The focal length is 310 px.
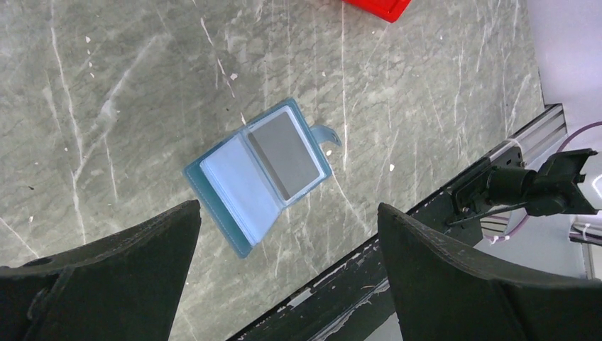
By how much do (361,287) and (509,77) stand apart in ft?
1.523

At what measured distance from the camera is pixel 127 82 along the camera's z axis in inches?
10.83

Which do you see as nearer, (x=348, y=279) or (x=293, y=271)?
(x=293, y=271)

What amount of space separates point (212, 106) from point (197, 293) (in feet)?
0.632

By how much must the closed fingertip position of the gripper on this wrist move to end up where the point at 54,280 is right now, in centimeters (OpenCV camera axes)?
(-4.4, 0.4, -8.8)

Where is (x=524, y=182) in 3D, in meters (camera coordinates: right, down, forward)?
(0.345, 0.016, 0.467)

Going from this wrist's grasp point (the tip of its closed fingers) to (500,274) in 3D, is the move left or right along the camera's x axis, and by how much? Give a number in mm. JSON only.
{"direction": "right", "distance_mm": 50}

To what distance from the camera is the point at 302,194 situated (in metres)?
0.357

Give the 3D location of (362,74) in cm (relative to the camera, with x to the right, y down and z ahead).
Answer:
(8.1, -12.7, 39.7)

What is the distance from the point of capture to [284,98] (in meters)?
0.348

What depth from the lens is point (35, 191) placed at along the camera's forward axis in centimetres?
24.9

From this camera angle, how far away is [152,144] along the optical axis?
287mm

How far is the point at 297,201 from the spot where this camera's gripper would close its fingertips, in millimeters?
210

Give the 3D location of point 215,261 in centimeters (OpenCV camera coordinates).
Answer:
(-8.9, 9.4, 32.2)

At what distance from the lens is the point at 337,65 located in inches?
14.88

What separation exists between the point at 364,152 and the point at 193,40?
9.48 inches

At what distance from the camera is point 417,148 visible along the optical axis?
451mm

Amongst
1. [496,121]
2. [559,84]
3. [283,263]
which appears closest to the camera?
[283,263]

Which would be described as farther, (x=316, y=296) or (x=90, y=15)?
(x=316, y=296)

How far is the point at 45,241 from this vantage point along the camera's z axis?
254 millimetres

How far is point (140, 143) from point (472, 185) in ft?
1.596

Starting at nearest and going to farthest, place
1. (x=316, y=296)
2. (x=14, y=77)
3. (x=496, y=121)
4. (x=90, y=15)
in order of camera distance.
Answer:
(x=14, y=77), (x=90, y=15), (x=316, y=296), (x=496, y=121)

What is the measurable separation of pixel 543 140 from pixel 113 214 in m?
0.756

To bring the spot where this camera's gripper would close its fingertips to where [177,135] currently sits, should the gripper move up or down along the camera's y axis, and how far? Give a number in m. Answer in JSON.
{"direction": "up", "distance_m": 0.053}

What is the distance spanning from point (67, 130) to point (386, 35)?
38.0 cm

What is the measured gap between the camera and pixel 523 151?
58.5 centimetres

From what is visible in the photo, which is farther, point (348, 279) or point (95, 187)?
point (348, 279)
